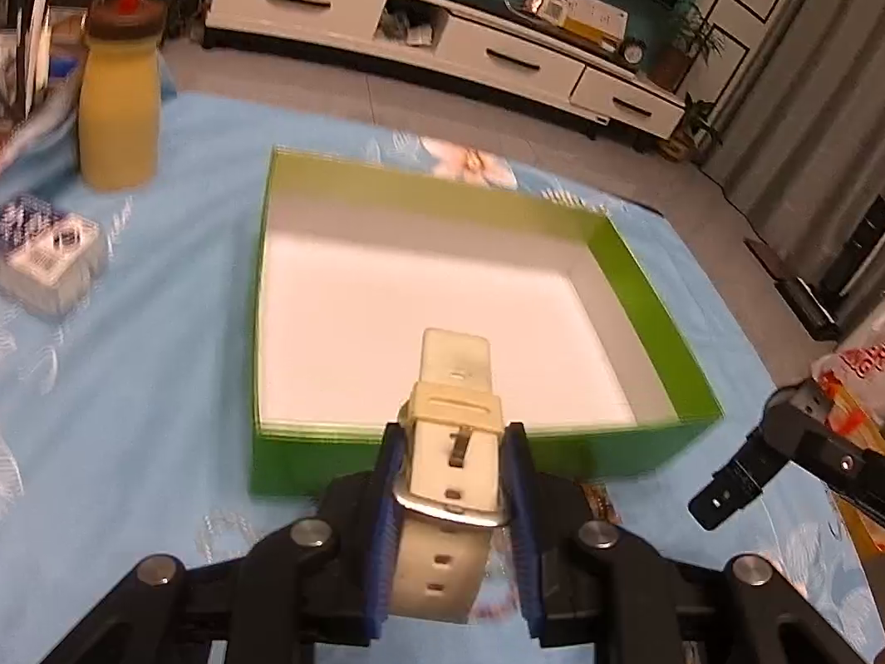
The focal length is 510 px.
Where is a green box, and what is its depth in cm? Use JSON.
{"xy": [371, 258], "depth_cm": 37.6}
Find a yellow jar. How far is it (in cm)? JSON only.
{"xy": [121, 77], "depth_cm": 27.2}
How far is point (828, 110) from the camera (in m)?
1.84
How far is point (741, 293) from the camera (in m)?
1.70
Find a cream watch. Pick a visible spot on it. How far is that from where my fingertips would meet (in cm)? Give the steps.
Where the fingertips would meet: at (450, 440), depth ≈ 13.1 cm
Cream watch: at (449, 498), depth ≈ 9.8 cm
Forward = object depth - fingertip depth = 9.8 - 13.1 = -3.3 cm
Right of the fingertips ≈ 0.0 cm
Down from the fingertips ≈ 0.4 cm
Total distance = √(forward² + right² + down²) = √((-3.3)² + 0.0² + 0.4²) = 3.3 cm
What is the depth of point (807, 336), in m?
1.71
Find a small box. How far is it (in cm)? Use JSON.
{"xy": [43, 254], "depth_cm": 22.8}
